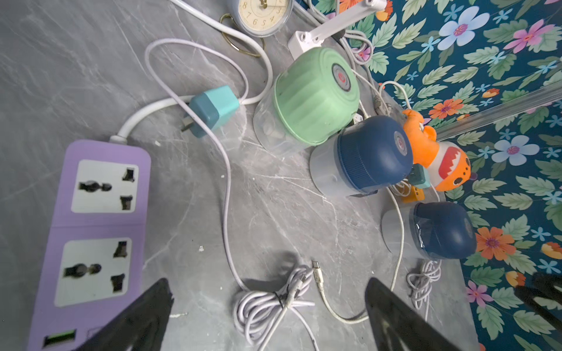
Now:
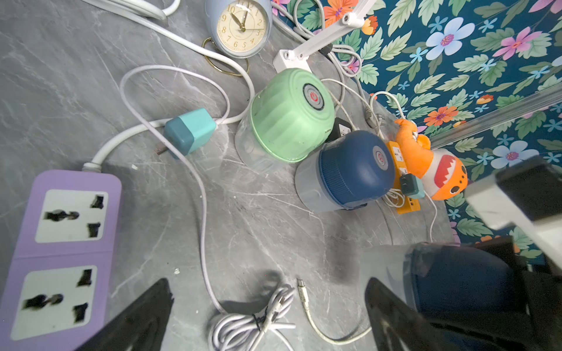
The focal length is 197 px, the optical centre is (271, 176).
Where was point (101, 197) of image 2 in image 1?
[131, 171]
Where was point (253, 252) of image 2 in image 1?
[272, 233]
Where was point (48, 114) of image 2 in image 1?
[70, 83]
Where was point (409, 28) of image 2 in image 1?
[424, 16]
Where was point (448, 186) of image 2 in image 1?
[452, 178]
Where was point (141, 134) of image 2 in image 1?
[164, 110]
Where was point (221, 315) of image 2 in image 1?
[244, 291]
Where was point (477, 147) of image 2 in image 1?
[479, 141]
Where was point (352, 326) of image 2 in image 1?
[361, 307]
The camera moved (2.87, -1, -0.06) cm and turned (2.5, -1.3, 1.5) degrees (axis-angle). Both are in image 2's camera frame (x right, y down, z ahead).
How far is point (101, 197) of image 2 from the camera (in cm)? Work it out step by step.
In image 1: (131, 171)
Lens distortion: small
Corrected for the turn = (131, 171) rotated by (-2.5, 1.3, -1.5) degrees = (138, 183)
Disparity in x = 138 - 101 = 37 px
Pixels from centre = 138 - 271 = -133 px
Depth = (focal length · move right - pixels from centre · move ahead) / disparity = (197 · 2.87 - (-133) · (-0.06)) / 37 = (565.39 - 7.98) / 37 = 557.41 / 37 = 15.1 cm
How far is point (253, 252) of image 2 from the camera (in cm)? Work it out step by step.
In image 1: (272, 233)
Lens distortion: small
Corrected for the turn = (272, 233) rotated by (-2.5, 1.3, -1.5) degrees = (278, 242)
Disparity in x = 278 - 253 = 25 px
Pixels from centre = 278 - 271 = 7 px
Depth = (focal length · move right - pixels from centre · move ahead) / disparity = (197 · 2.87 - 7 · (-0.06)) / 25 = (565.39 - (-0.42)) / 25 = 565.81 / 25 = 22.6 cm
